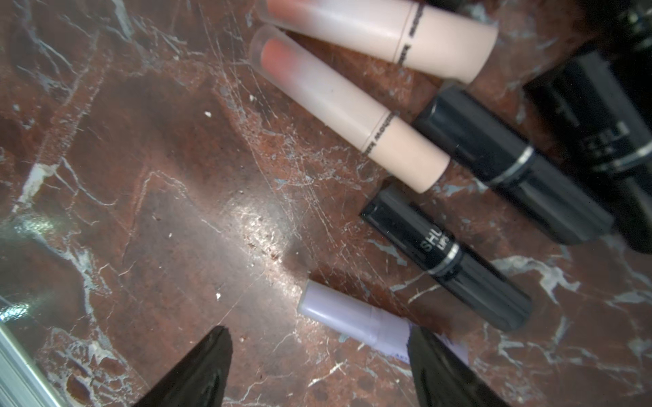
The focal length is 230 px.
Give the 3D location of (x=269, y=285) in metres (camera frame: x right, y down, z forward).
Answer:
(-0.028, 0.043, 0.132)

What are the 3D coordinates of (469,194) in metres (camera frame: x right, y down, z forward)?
(0.069, -0.005, 0.105)

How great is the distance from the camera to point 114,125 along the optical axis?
13.2 centimetres

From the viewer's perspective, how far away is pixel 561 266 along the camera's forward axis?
0.340 ft

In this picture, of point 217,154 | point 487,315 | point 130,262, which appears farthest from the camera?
point 130,262

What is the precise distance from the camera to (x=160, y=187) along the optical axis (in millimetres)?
134

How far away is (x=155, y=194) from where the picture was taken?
0.135m

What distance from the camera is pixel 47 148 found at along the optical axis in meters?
0.144

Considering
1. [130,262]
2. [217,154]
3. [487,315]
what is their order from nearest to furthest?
[487,315]
[217,154]
[130,262]

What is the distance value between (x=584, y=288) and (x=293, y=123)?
151 mm

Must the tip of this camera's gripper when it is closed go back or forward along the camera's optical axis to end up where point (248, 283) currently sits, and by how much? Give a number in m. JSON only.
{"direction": "forward", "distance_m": 0.039}

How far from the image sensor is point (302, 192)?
11.9 cm

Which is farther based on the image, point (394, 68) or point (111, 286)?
point (111, 286)

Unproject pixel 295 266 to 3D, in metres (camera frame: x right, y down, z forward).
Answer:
(-0.013, 0.031, 0.127)

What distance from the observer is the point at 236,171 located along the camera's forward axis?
0.405 ft

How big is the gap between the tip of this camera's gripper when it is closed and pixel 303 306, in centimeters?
2.1

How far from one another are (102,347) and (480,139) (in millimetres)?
260

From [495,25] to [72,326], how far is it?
30.3 cm

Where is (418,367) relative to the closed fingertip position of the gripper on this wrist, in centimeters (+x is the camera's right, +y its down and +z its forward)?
(4.0, 1.0, -0.3)

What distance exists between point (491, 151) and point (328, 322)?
98 mm

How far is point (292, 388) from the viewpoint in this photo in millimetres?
141

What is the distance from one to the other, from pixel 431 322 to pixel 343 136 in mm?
99

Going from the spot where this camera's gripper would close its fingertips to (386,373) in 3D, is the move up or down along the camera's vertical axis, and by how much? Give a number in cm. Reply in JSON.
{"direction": "down", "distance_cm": 3.7}

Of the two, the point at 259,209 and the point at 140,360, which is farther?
the point at 140,360

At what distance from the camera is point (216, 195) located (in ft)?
0.420

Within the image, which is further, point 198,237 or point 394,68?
point 198,237
